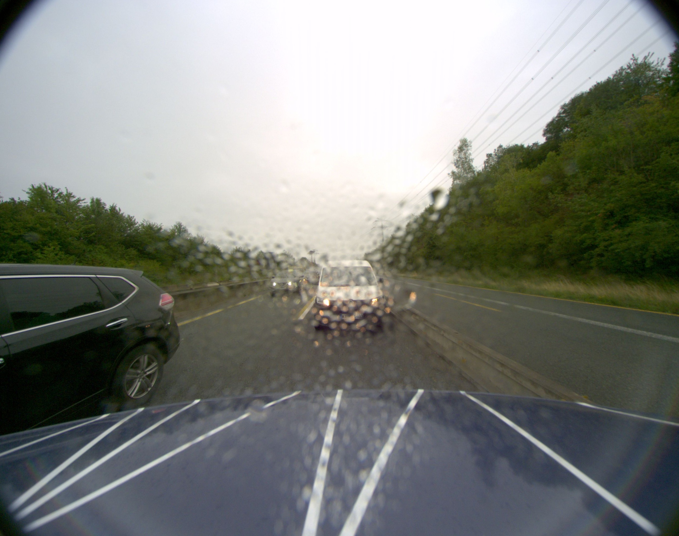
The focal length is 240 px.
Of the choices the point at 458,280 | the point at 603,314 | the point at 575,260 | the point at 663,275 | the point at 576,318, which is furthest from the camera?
the point at 458,280

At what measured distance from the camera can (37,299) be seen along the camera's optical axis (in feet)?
6.74

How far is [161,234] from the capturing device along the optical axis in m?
44.5

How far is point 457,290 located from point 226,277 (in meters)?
56.0

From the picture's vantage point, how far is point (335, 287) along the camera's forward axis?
24.9 ft

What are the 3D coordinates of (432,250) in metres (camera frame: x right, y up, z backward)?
(12.07, 2.63, -31.53)

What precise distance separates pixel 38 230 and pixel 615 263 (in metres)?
48.0

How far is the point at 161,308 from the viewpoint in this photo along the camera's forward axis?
3377 mm

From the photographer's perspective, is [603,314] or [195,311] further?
[195,311]

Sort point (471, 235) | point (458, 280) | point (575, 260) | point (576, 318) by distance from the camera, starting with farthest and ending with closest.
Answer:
point (471, 235) > point (458, 280) > point (575, 260) > point (576, 318)

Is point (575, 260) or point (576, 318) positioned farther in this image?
point (575, 260)

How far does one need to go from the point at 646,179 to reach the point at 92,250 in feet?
175

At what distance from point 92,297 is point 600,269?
18372mm

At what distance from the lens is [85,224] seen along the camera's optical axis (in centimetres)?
3549

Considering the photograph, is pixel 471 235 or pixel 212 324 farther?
pixel 471 235

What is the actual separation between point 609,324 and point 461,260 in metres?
20.0

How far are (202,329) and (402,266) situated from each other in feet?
150

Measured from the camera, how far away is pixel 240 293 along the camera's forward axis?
1457 cm

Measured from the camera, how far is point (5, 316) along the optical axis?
2.78 metres

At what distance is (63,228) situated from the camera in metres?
27.2

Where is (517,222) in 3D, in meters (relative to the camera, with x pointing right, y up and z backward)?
(13.13, 3.61, -17.74)

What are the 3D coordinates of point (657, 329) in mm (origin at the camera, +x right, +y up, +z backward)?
(7436, -1381, -5591)

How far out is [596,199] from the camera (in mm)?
14253
